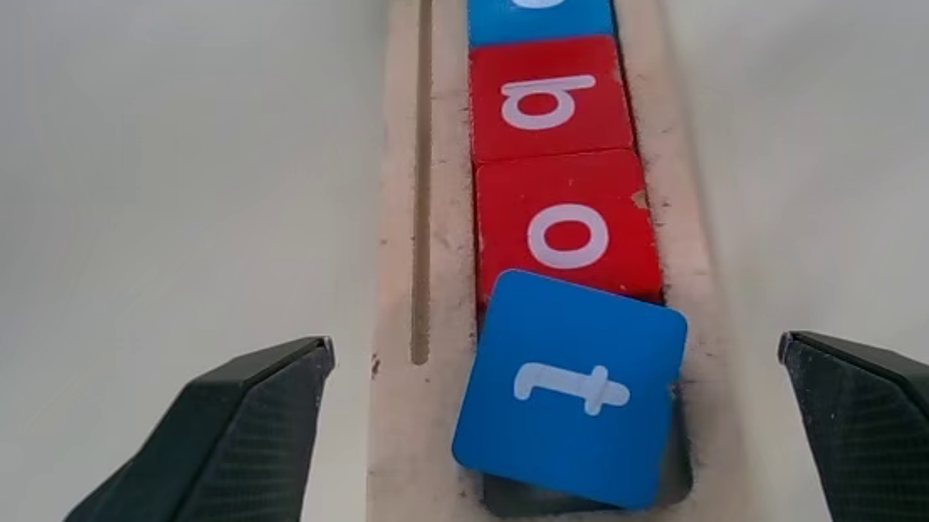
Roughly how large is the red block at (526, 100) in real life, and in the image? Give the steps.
Actual span ≈ 3.2 cm
Endpoints: (470, 106), (624, 90)
Span in pixels = sqrt((624 - 470)^2 + (106 - 90)^2) = 155 px
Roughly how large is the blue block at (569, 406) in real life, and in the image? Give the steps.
Actual span ≈ 3.1 cm
Endpoints: (549, 489), (599, 292)
Span in pixels = sqrt((599 - 549)^2 + (489 - 292)^2) = 203 px
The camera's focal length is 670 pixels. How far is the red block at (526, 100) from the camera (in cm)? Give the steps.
Depth = focal length * actual span / span in pixels = 670 * 3.2 / 155 = 13.8 cm
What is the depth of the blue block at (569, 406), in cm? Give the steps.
Depth = focal length * actual span / span in pixels = 670 * 3.1 / 203 = 10.2 cm
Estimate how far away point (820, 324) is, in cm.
12.7
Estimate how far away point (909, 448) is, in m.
0.07
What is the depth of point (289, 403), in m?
0.08
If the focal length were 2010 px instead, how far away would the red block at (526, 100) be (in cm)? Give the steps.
Depth = focal length * actual span / span in pixels = 2010 * 3.2 / 155 = 41.5 cm
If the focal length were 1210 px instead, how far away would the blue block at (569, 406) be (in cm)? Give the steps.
Depth = focal length * actual span / span in pixels = 1210 * 3.1 / 203 = 18.5 cm
